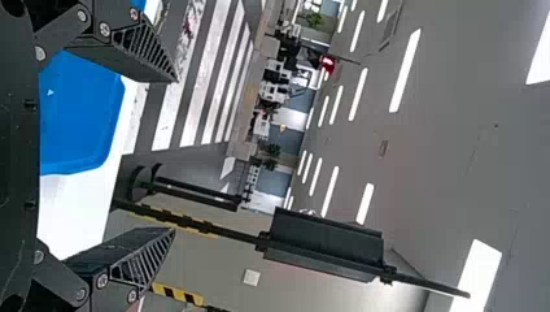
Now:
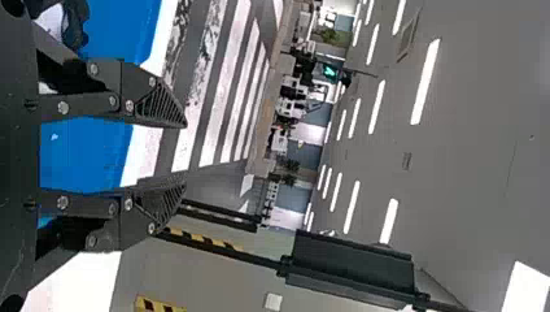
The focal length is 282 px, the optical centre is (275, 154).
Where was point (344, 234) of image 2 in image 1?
[321, 217]
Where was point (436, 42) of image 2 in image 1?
[417, 32]
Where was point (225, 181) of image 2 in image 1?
[206, 162]
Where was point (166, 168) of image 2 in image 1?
[147, 146]
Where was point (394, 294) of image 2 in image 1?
[364, 267]
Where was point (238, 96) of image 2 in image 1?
[220, 77]
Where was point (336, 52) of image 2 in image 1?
[321, 38]
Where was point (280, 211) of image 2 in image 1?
[261, 195]
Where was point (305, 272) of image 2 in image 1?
[282, 246]
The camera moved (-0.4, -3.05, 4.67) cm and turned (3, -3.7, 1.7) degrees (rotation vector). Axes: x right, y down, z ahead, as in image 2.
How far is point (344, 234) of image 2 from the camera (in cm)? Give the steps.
Match in image 1: (321, 217)
Lens distortion: small
Without the rotation = (321, 217) rotated by (-3, 3.7, -1.7) degrees = (343, 232)
Shift in y = 232 - 234 = -2 px, too small to triangulate
Depth ≈ 633.2 cm
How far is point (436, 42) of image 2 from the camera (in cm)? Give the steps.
Match in image 1: (417, 32)
Lens distortion: small
Without the rotation = (417, 32) rotated by (-3, 3.7, -1.7) degrees = (434, 41)
Shift in x = 434 - 436 = -2 px, too small to triangulate
Depth ≈ 394.8 cm
